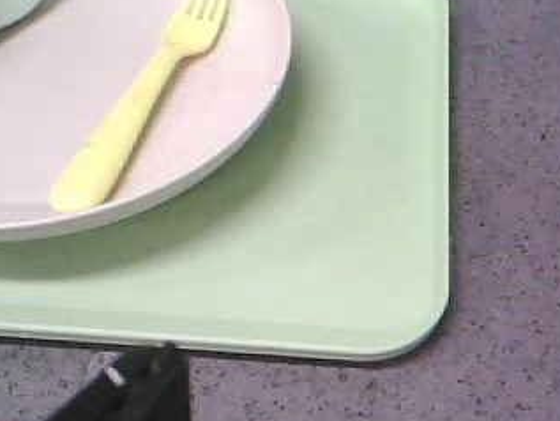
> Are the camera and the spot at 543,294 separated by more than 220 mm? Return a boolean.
True
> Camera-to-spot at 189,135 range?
422 mm.
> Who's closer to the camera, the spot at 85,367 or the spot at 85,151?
The spot at 85,367.
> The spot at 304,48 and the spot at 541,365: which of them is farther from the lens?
The spot at 304,48.
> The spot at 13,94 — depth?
445 mm.
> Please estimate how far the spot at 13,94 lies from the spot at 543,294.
271 mm.
